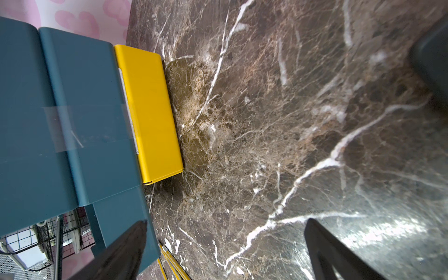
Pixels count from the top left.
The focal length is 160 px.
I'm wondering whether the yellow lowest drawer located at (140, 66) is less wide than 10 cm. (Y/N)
Y
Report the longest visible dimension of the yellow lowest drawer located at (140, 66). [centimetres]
20.2
